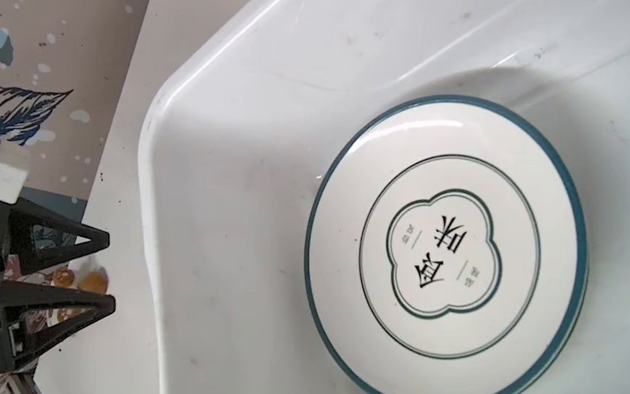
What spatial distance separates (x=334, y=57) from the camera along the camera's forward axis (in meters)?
0.303

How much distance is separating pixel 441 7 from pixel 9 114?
0.596 m

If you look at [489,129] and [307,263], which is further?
[307,263]

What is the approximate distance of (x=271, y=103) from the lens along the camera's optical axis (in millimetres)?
328

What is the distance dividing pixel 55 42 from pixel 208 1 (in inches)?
9.68

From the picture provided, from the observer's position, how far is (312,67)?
0.306 meters

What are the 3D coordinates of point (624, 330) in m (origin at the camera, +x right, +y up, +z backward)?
(0.160, -0.065, -0.254)

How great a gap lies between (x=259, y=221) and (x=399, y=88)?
0.133 meters

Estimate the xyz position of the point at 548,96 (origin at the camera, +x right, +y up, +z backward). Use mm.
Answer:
(142, 57, -302)

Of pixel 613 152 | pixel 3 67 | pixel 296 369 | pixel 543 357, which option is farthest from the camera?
pixel 3 67

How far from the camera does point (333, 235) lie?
1.147ft

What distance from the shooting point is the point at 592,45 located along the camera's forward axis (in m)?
0.291

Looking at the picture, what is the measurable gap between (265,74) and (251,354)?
165mm

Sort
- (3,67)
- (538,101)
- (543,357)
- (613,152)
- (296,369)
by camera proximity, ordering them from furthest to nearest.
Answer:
1. (3,67)
2. (296,369)
3. (538,101)
4. (613,152)
5. (543,357)

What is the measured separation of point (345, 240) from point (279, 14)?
0.151 m

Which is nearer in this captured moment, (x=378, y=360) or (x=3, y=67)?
(x=378, y=360)

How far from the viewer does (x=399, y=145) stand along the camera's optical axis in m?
0.330

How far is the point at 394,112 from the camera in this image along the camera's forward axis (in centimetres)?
32.6

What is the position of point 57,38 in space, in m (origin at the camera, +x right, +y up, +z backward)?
(-0.352, 0.202, -0.658)

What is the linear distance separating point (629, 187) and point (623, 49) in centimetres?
7.5

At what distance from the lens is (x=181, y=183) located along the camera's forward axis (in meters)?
0.316

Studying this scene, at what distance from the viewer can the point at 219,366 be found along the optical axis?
0.928 feet

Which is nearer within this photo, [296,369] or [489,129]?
[489,129]
